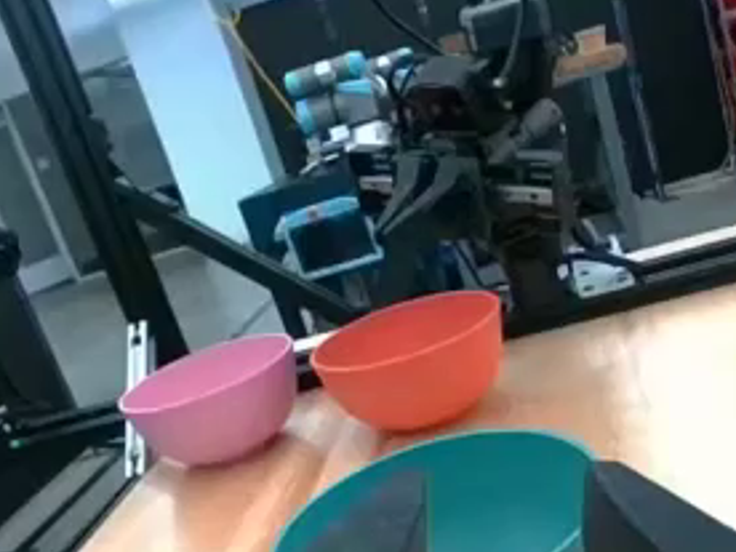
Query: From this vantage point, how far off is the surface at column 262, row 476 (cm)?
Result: 64.4 centimetres
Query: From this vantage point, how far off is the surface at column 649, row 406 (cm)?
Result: 54.6 centimetres
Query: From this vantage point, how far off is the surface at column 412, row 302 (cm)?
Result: 69.9 centimetres
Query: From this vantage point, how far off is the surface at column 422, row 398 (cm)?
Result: 59.2 centimetres
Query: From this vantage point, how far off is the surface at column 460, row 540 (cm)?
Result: 42.1 centimetres
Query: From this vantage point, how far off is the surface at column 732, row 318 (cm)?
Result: 64.9 centimetres
